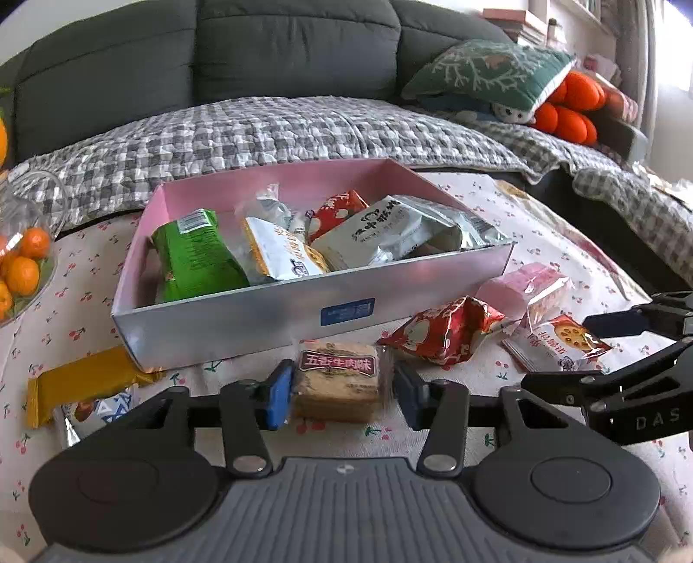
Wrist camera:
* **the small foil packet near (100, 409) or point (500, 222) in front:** the small foil packet near (100, 409)
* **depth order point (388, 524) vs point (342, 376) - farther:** point (342, 376)
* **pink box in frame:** yes
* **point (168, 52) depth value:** 55.8 cm
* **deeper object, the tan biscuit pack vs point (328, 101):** point (328, 101)
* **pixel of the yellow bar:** (82, 381)
